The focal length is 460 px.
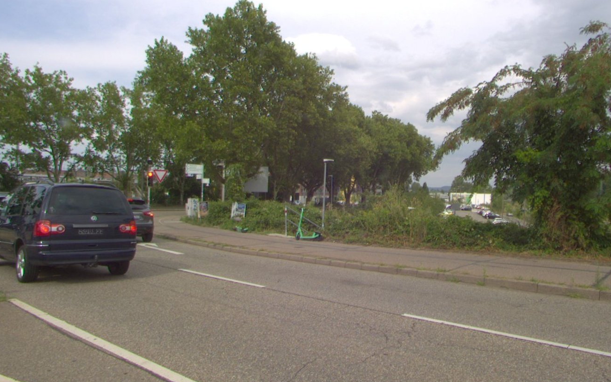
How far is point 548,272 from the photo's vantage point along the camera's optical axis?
9.01 meters

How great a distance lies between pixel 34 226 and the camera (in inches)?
316

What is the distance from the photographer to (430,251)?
43.0 feet

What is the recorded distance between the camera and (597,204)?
34.5ft

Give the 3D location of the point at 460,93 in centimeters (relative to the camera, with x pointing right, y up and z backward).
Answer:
(472, 285, -1350)

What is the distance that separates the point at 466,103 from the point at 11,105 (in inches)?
1871

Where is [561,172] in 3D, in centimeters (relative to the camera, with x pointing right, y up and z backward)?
(650, 46, -1105)

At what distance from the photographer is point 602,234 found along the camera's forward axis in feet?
37.1

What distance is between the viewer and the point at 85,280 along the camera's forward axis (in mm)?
8565

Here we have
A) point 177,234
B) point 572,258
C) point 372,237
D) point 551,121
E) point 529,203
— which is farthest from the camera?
point 177,234

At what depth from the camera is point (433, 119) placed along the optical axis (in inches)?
555

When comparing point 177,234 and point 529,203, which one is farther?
point 177,234

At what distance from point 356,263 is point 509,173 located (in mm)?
5170

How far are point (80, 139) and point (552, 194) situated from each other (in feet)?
174

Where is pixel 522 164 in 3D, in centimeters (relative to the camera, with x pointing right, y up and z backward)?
(610, 73, -1234)

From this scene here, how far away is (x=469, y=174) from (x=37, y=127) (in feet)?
195

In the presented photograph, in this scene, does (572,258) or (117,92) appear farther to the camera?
(117,92)

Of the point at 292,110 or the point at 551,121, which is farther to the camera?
the point at 292,110

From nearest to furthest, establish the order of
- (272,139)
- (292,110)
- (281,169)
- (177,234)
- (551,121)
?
(551,121) < (177,234) < (292,110) < (272,139) < (281,169)

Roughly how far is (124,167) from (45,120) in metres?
14.9

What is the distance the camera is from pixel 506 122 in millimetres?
10569

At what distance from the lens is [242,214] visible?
2250 centimetres

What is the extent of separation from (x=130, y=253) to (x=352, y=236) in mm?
8446
